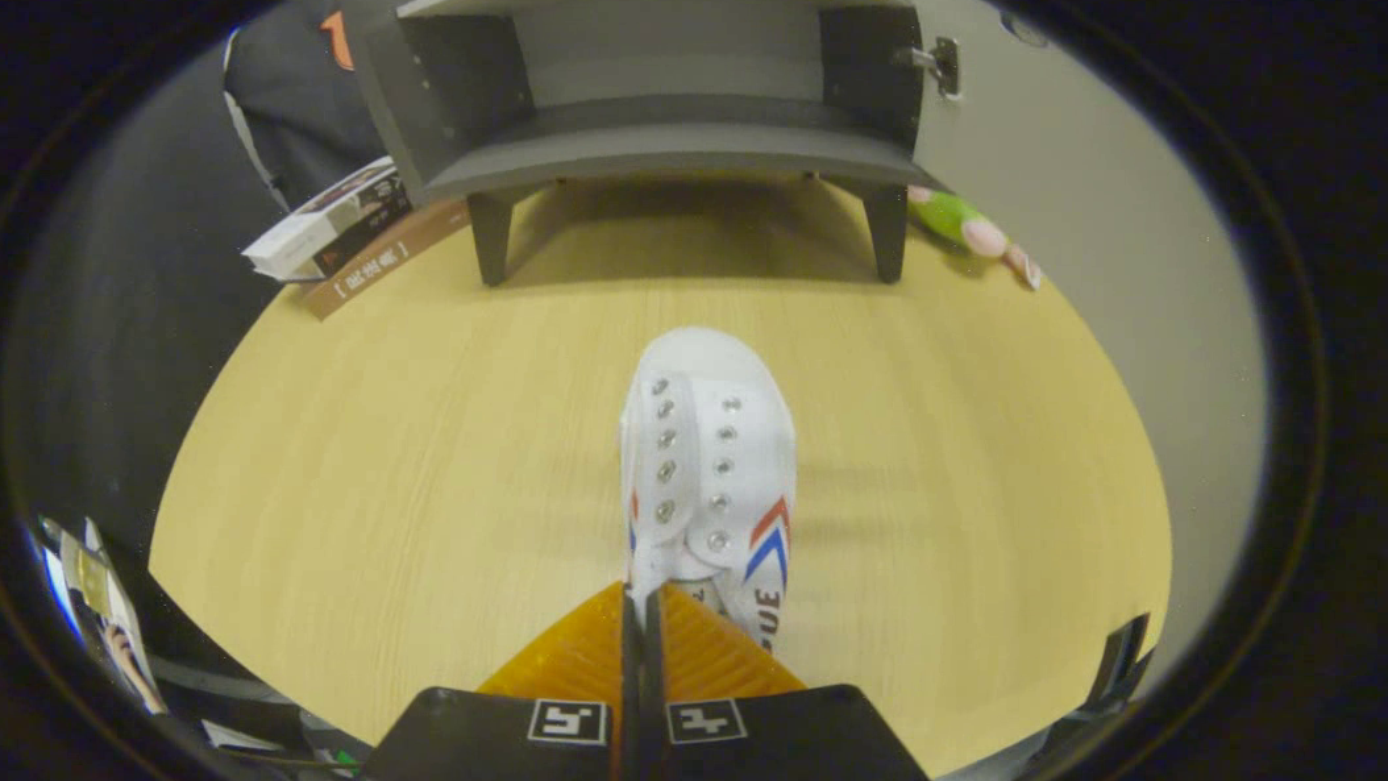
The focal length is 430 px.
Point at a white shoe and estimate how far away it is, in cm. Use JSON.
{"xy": [703, 423], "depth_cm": 14.9}
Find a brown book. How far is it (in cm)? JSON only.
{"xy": [435, 223], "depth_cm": 41.6}
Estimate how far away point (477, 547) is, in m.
0.214
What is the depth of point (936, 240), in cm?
34.7
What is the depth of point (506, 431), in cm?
26.0
